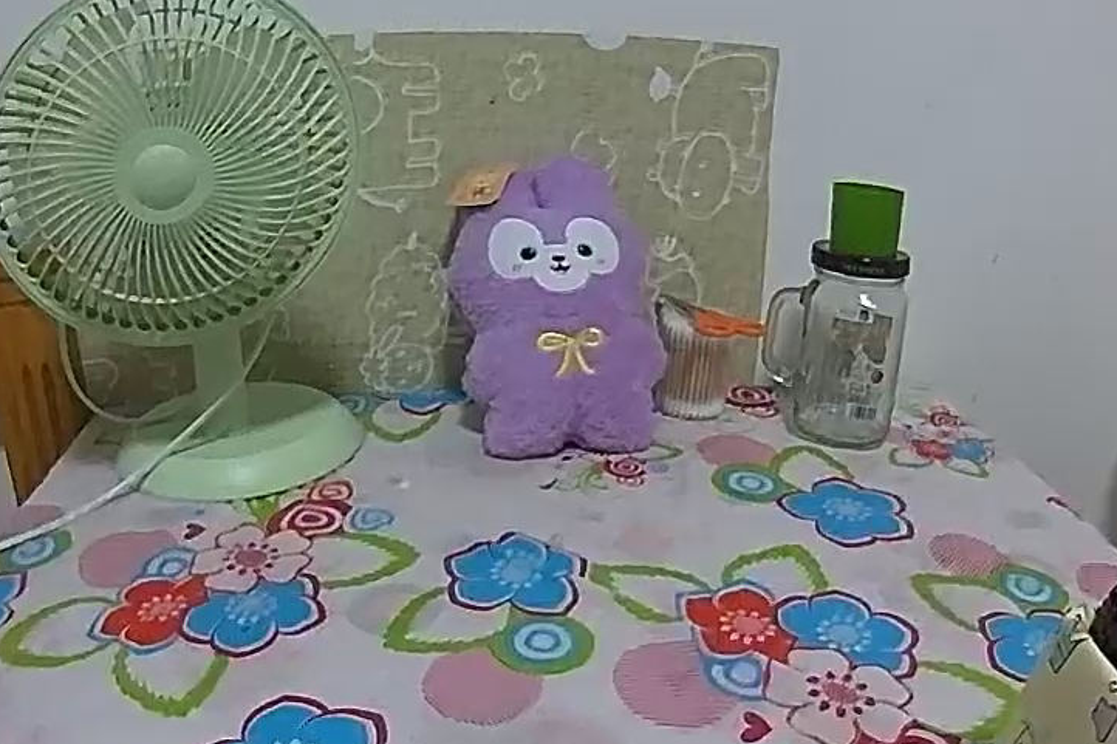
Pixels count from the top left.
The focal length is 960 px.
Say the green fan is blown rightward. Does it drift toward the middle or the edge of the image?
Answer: the middle
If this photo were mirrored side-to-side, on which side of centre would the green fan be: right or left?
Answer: right
